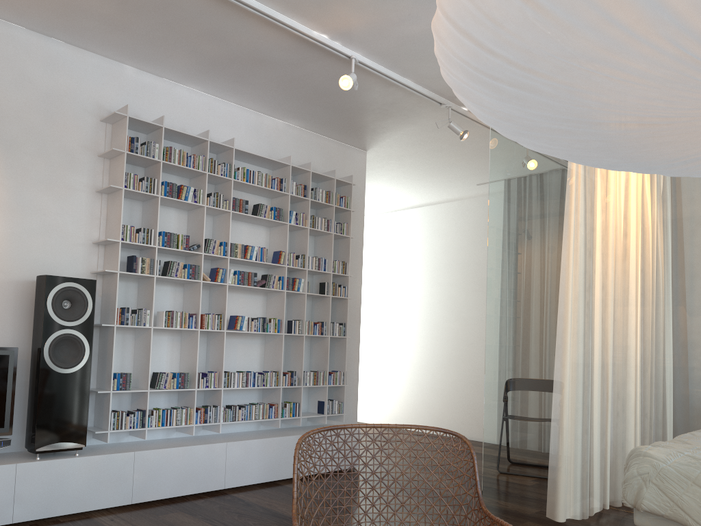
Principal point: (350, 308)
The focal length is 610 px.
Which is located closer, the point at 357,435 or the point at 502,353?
the point at 502,353

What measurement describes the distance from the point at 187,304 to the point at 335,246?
59.6 inches

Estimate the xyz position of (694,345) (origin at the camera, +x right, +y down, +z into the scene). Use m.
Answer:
(1.29, 0.14, 2.27)

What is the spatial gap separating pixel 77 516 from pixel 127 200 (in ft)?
6.42

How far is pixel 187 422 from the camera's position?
401cm

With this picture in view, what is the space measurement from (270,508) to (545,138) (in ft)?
9.71

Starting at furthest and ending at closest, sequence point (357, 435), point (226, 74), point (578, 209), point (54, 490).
1. point (357, 435)
2. point (226, 74)
3. point (54, 490)
4. point (578, 209)

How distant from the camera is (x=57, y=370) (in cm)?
333

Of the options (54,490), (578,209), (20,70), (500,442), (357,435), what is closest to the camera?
(578,209)

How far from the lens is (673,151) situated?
4.29 ft

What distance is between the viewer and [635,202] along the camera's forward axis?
8.05 ft

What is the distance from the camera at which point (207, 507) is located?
3.66 meters

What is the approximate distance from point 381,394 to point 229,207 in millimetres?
4143

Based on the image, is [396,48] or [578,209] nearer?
[578,209]

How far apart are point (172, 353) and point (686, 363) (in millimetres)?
3127

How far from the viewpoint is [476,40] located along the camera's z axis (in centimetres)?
106

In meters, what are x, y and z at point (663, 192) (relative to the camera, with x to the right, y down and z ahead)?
(1.23, -0.46, 2.38)

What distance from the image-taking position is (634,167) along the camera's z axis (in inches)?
57.9

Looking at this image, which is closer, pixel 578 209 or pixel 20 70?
pixel 578 209

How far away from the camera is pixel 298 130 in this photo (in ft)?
16.4

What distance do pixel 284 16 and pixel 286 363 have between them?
255cm

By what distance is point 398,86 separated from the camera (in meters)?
4.16

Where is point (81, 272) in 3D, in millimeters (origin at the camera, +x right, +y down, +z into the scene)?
(-1666, -224, 3745)
